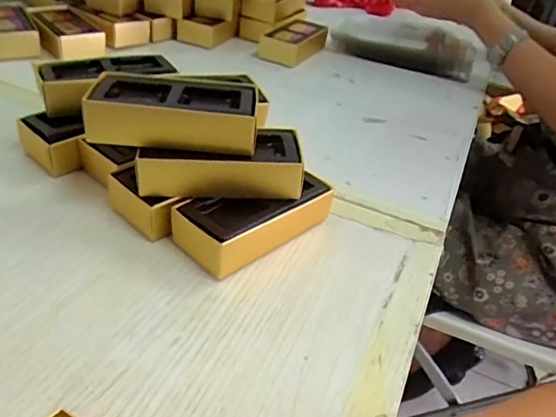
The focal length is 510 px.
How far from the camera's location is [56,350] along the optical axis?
0.939 feet

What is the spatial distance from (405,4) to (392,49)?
0.200ft

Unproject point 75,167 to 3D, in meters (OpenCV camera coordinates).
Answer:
(-0.169, -0.034, 0.423)

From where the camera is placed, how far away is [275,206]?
369 mm

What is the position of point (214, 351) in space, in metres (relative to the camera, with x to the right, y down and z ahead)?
(-0.038, 0.085, 0.300)

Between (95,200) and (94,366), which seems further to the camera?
(95,200)

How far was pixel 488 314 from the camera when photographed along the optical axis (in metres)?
0.746

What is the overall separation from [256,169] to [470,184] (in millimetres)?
550

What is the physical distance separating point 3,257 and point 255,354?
182 mm

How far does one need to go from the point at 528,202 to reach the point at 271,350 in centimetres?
59.0

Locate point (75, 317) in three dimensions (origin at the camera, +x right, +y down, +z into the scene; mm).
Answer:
(-122, 66, 305)

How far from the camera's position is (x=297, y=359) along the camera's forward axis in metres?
0.304

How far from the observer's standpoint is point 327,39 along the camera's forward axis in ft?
2.504

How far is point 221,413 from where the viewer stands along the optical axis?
0.882ft

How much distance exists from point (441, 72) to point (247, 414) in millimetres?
607

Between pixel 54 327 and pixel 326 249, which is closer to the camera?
pixel 54 327

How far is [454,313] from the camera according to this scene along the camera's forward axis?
2.540 feet

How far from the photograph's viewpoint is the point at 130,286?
0.333 metres

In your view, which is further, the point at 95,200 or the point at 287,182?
the point at 95,200

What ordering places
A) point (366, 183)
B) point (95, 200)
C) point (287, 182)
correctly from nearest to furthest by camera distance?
point (287, 182) < point (95, 200) < point (366, 183)

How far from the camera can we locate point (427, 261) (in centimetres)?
39.1

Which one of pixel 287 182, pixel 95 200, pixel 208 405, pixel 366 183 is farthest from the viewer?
pixel 366 183

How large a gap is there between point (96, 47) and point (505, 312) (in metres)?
0.659
